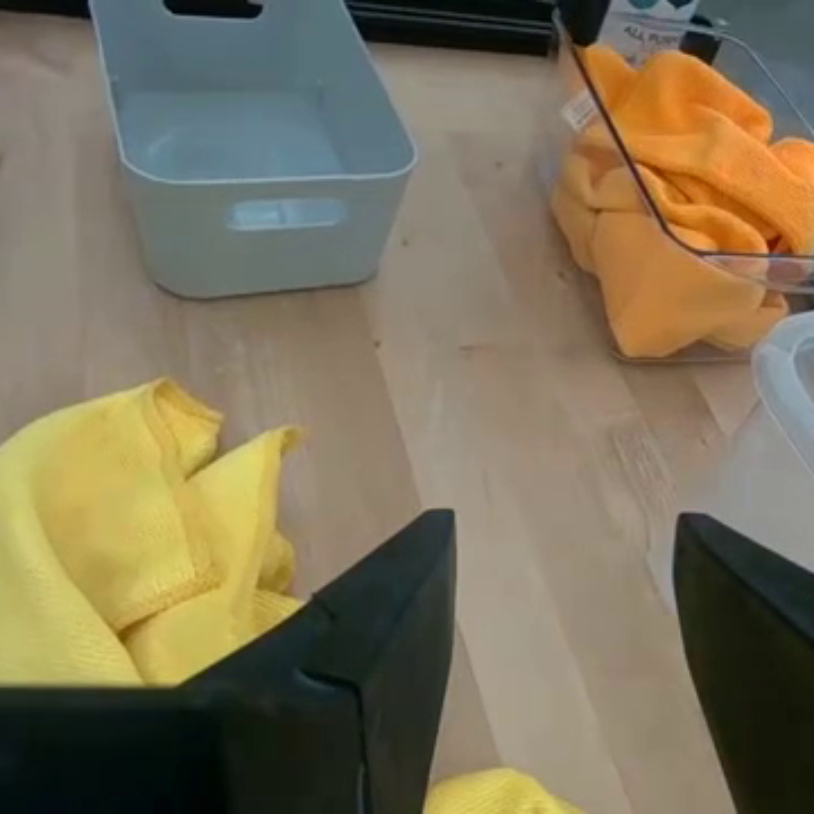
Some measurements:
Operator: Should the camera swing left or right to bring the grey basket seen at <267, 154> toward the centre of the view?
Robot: left
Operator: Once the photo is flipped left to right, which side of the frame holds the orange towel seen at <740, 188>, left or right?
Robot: left
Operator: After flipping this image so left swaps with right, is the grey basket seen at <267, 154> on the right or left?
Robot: right
